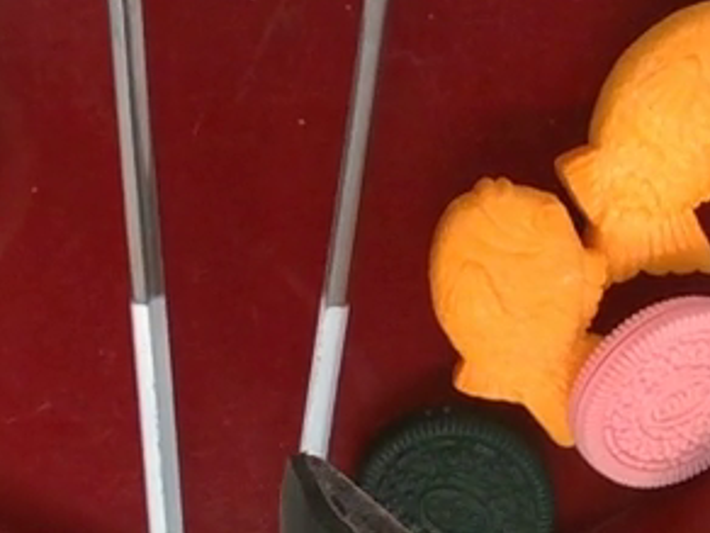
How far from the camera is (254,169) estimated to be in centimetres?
25.3

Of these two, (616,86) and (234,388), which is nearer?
(616,86)

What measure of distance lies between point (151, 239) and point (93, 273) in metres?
0.02

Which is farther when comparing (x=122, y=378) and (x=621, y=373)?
(x=122, y=378)

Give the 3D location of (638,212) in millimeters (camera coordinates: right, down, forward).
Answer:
(58, -11, 242)

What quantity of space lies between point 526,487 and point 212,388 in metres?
0.08

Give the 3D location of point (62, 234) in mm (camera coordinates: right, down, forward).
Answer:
(-73, -8, 253)

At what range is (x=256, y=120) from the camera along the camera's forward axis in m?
0.25

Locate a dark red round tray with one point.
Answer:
(20, 356)

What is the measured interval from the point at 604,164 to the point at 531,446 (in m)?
0.07

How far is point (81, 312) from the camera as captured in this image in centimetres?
25.6

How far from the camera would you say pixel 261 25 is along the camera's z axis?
0.25 metres

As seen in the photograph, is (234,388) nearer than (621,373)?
No

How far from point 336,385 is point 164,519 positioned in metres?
0.06

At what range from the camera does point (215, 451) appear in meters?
0.26

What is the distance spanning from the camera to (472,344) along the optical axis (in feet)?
0.80

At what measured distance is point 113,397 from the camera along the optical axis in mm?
258

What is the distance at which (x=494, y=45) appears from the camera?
0.25 meters
